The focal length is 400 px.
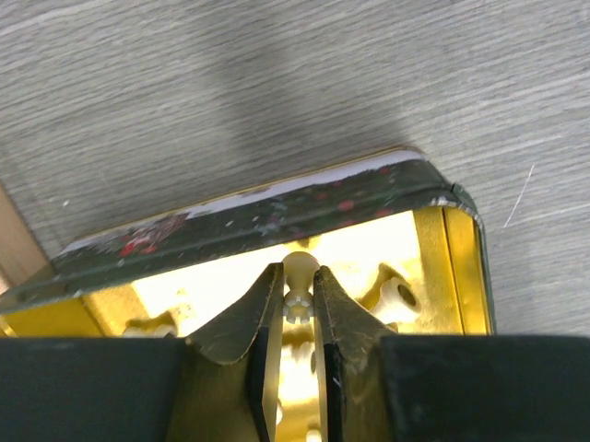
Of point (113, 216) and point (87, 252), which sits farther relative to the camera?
point (113, 216)

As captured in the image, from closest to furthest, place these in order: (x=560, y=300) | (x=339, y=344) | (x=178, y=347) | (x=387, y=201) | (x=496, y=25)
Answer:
(x=178, y=347) → (x=339, y=344) → (x=387, y=201) → (x=496, y=25) → (x=560, y=300)

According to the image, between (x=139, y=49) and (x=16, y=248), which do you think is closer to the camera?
(x=139, y=49)

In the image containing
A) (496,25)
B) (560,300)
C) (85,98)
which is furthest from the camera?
(560,300)

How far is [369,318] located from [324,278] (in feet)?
0.114

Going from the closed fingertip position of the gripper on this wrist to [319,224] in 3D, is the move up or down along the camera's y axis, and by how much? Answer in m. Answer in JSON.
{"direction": "up", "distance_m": 0.019}

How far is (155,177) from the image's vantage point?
16.7 centimetres

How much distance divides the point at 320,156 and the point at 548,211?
0.318ft

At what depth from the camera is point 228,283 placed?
18.1cm

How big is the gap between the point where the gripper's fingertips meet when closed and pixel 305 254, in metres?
0.008

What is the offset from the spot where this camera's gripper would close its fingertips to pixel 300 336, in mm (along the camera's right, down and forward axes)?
(2, 35, 40)

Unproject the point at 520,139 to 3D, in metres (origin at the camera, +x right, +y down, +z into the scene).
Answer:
(0.086, -0.031, 0.150)

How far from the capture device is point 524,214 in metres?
0.162

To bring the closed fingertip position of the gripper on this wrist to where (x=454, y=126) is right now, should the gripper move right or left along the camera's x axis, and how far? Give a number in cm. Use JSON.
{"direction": "right", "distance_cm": 6.0}

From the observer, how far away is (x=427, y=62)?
142 mm

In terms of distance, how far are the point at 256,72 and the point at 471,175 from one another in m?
0.093

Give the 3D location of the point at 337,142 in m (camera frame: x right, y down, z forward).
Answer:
(0.017, -0.031, 0.156)

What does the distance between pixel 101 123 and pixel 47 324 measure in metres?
0.085

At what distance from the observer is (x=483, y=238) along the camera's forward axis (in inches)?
4.25

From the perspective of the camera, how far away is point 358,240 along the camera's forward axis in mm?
168

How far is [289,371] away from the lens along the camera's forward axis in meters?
0.198

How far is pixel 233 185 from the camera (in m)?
0.166

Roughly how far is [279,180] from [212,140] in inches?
1.21

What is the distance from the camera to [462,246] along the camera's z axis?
0.151m

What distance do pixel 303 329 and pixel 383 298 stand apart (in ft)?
0.153

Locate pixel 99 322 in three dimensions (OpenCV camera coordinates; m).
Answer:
(-0.095, 0.050, 0.195)

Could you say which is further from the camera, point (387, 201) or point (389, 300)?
point (389, 300)
